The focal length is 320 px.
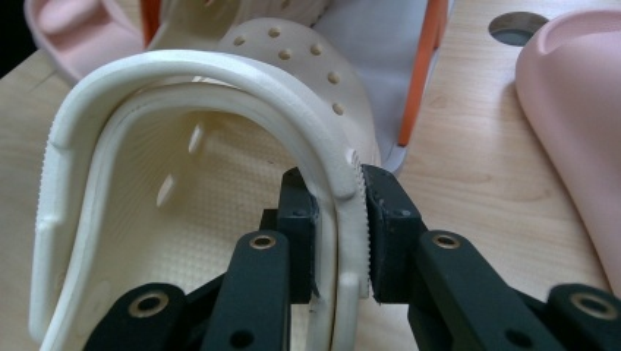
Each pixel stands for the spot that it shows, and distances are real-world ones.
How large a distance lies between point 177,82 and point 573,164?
0.213 m

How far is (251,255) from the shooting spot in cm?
6.6

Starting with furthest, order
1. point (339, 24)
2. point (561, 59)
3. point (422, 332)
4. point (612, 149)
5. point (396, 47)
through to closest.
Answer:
1. point (339, 24)
2. point (396, 47)
3. point (561, 59)
4. point (612, 149)
5. point (422, 332)

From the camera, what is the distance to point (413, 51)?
0.273 m

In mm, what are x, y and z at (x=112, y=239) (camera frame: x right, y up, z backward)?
(-66, -21, -106)

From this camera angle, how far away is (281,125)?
0.267 ft

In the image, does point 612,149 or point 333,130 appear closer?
point 333,130

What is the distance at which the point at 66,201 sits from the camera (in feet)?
0.294

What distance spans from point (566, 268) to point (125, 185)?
0.216 meters

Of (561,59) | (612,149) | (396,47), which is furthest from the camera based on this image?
(396,47)

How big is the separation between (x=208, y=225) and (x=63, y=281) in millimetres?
72

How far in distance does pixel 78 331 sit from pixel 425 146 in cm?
21.5

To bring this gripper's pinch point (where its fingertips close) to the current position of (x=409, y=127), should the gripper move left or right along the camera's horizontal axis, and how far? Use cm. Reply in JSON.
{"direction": "right", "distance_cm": 5.7}

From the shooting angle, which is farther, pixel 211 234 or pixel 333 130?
pixel 211 234

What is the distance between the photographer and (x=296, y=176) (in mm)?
97

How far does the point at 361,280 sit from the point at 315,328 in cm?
1.8

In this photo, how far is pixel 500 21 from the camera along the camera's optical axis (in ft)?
0.964

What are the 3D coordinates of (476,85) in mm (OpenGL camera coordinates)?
(133, 72, -253)

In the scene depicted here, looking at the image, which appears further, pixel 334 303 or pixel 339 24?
pixel 339 24

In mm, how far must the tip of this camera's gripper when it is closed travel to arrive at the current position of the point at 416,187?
119

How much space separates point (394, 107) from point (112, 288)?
20.7 cm

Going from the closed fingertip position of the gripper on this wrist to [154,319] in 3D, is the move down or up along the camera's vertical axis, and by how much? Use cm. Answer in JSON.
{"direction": "down", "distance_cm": 1.8}

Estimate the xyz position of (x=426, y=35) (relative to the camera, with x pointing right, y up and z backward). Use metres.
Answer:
(0.070, 0.083, -0.189)

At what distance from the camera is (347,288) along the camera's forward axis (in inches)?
3.12

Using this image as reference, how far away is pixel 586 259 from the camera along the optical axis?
17.2 centimetres

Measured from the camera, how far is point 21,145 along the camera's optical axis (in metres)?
0.317

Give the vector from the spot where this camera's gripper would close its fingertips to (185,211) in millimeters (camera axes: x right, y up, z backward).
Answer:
(-72, -12, -49)
